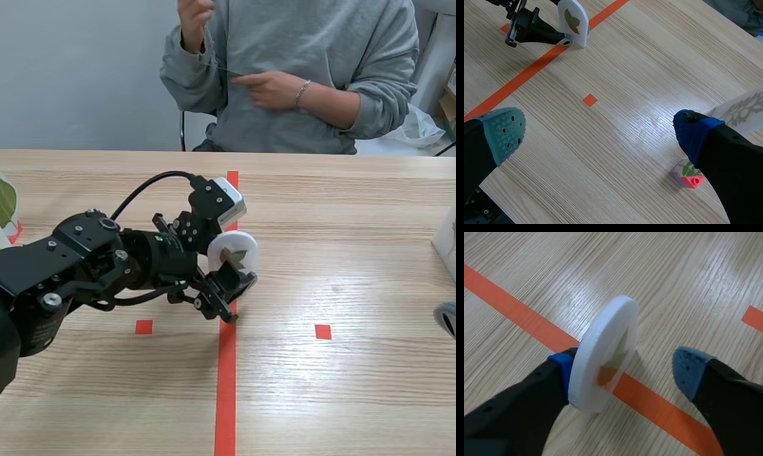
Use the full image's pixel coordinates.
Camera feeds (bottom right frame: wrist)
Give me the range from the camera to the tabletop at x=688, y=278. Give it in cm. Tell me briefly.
The tabletop at x=688, y=278 lies at roughly 17.9 cm from the camera.
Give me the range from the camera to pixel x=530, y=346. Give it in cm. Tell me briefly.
Pixel x=530, y=346 lies at roughly 16.7 cm from the camera.
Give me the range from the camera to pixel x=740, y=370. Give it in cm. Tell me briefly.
Pixel x=740, y=370 lies at roughly 14.9 cm from the camera.
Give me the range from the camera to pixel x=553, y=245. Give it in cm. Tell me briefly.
Pixel x=553, y=245 lies at roughly 20.3 cm from the camera.
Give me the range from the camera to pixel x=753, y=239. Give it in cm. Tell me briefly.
Pixel x=753, y=239 lies at roughly 18.9 cm from the camera.
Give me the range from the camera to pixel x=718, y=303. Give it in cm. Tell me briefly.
Pixel x=718, y=303 lies at roughly 16.9 cm from the camera.
